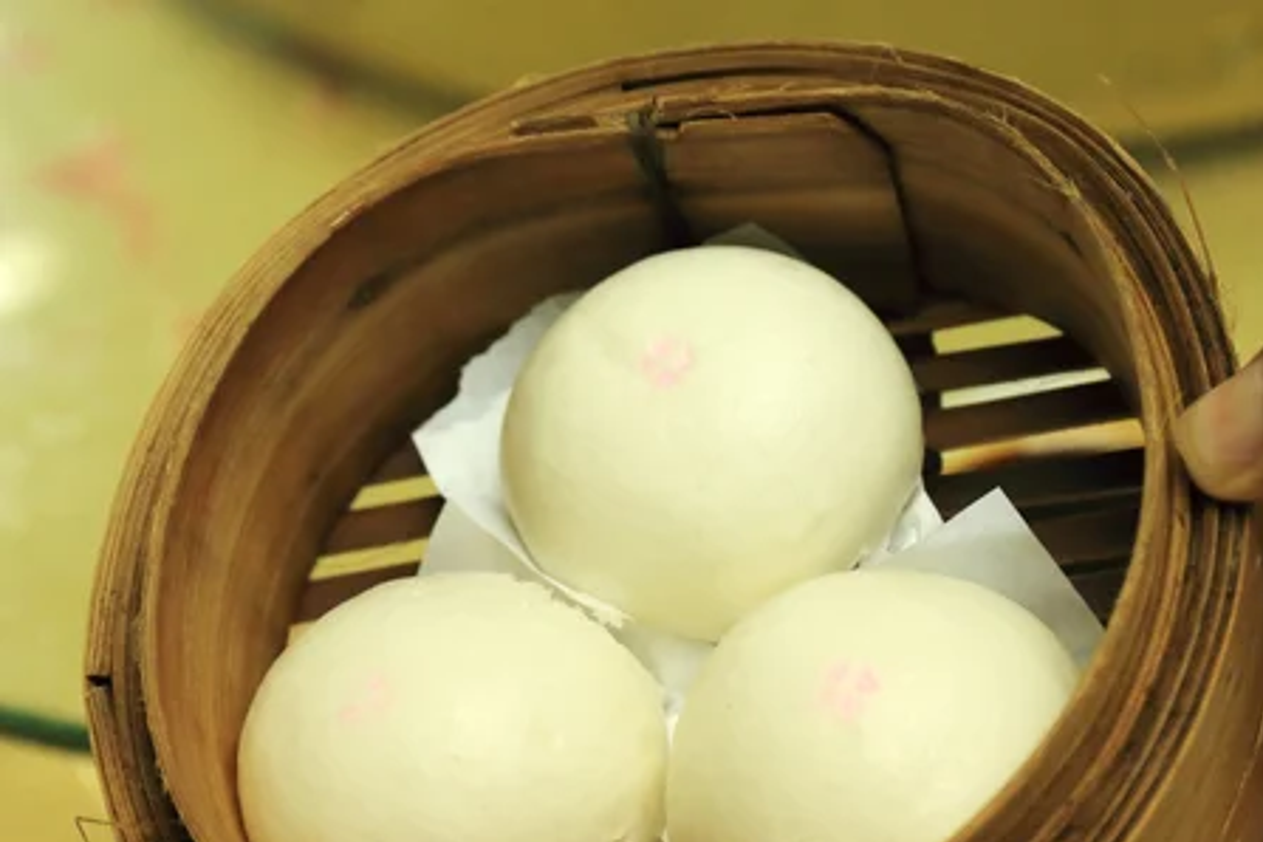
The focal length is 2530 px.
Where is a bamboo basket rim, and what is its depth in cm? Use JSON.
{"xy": [1120, 662], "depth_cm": 31.8}
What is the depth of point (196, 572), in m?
0.372
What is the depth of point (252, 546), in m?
0.391
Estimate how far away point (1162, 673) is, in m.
0.326
